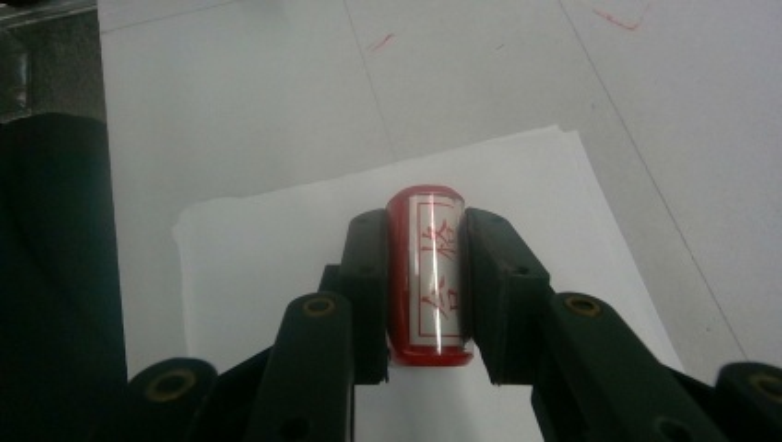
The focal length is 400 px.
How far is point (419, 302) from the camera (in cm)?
8.6
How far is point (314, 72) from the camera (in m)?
0.165
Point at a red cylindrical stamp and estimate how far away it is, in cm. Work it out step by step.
Pixel: (425, 209)
Opposite edges: (422, 186), (431, 364)
Size in pixels = sqrt((431 - 422)^2 + (364 - 186)^2) = 178 px
Actual size ≈ 4.0 cm
Depth = focal length * actual size / size in pixels = 400 * 4.0 / 178 = 9.0 cm
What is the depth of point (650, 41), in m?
0.169
